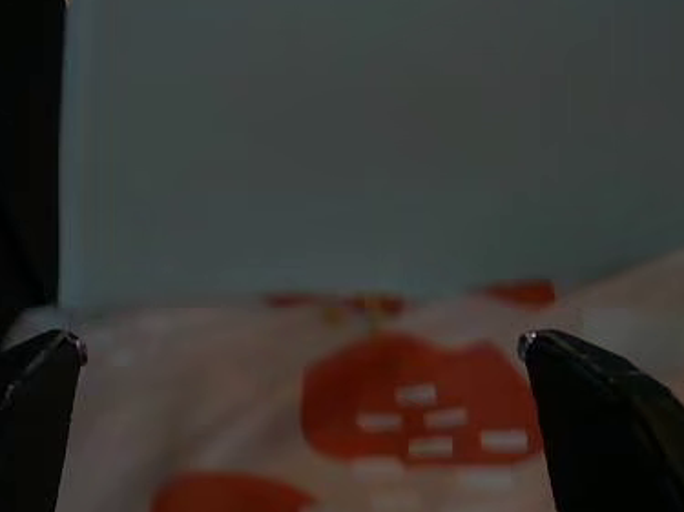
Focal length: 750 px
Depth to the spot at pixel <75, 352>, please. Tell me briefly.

About 103 mm from the camera.

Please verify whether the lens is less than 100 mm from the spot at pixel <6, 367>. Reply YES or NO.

YES

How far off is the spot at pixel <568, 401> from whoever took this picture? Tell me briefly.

Estimated at 101 mm.

